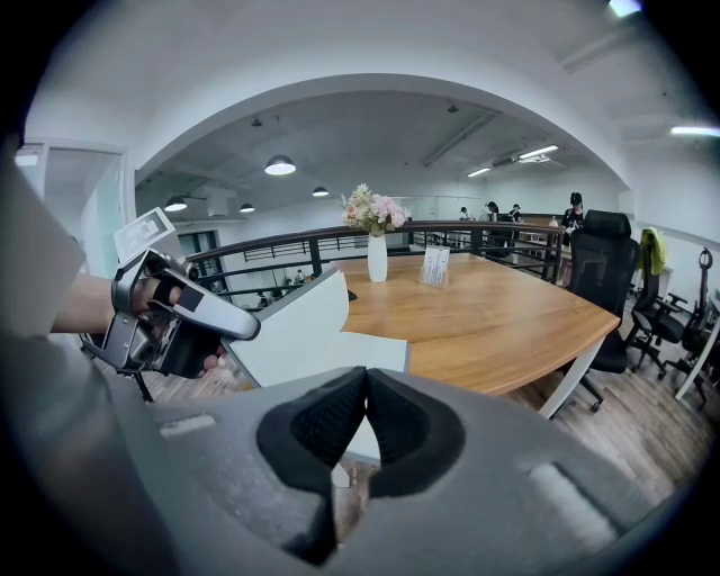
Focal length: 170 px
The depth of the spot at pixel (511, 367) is 218 millimeters.
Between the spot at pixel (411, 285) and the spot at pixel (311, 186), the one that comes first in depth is the spot at pixel (411, 285).
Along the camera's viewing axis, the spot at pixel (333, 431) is 69 millimeters out.
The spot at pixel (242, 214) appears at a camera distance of 4809 millimeters.
